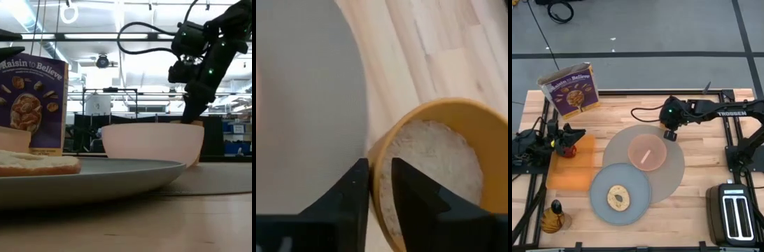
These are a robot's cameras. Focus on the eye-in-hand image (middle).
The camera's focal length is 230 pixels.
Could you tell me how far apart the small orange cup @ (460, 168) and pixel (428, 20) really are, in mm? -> 170
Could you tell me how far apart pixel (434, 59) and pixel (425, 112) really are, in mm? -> 136
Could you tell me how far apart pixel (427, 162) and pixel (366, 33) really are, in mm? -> 147
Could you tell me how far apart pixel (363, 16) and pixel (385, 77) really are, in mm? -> 64
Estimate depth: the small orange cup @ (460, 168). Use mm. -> 131
